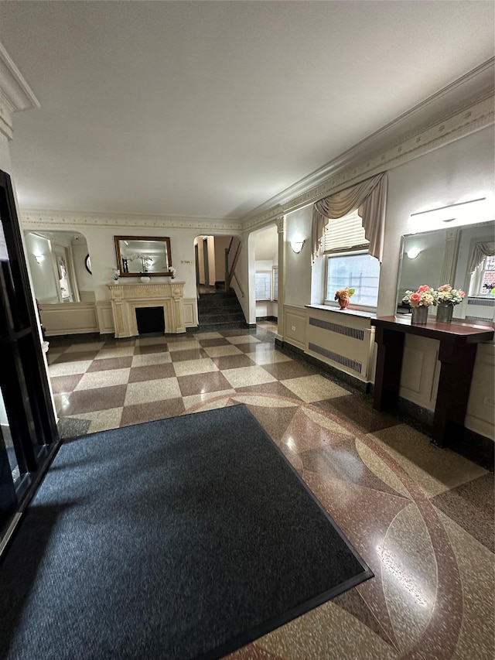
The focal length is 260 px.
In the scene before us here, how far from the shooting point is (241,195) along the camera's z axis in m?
4.65

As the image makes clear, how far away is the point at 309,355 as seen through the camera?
4383 mm

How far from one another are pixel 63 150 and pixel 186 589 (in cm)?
409

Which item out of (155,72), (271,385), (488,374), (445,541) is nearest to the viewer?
(445,541)

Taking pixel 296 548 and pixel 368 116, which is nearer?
pixel 296 548

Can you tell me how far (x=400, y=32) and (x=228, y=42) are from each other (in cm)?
102

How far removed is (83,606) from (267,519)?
3.20 feet

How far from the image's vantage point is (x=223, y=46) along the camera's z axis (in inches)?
62.6

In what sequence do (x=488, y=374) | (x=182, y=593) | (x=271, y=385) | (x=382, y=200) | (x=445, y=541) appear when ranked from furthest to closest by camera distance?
1. (x=271, y=385)
2. (x=382, y=200)
3. (x=488, y=374)
4. (x=445, y=541)
5. (x=182, y=593)

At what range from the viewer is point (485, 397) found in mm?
2145

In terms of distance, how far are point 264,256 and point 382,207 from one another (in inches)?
199

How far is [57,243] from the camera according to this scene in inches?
264

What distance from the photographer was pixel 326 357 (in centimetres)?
402

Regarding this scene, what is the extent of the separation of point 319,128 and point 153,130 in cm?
163

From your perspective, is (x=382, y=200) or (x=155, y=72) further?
(x=382, y=200)

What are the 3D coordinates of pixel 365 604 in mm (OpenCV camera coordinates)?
(544, 1267, 1185)

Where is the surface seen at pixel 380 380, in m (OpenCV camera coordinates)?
(1.45, 0.55, 2.79)

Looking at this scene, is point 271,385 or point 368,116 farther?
point 271,385

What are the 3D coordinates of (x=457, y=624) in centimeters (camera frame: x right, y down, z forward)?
(91, 127, 111)

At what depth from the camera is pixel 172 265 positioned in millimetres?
6594

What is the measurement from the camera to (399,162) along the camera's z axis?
2.66 m

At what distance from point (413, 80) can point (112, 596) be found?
368 centimetres

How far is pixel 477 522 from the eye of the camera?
61.6 inches
